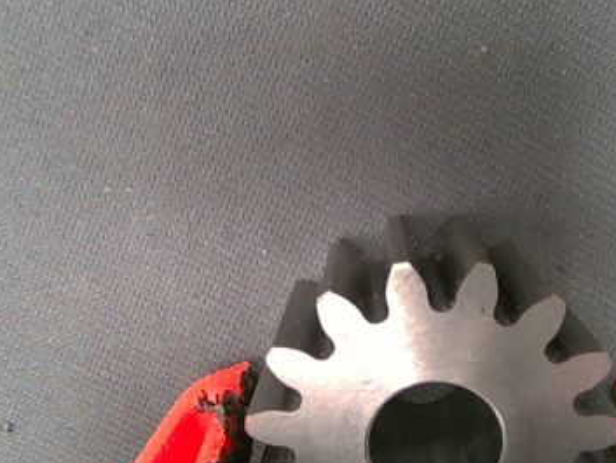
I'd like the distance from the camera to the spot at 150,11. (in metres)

Depth: 0.093 metres.

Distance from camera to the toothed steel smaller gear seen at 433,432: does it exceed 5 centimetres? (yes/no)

Yes

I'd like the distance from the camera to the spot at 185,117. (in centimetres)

The spot at 185,117 sits about 9.6 centimetres away.

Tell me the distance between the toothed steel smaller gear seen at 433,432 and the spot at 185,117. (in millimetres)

The distance is about 54 millimetres.

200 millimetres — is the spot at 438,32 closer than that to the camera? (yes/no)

Yes

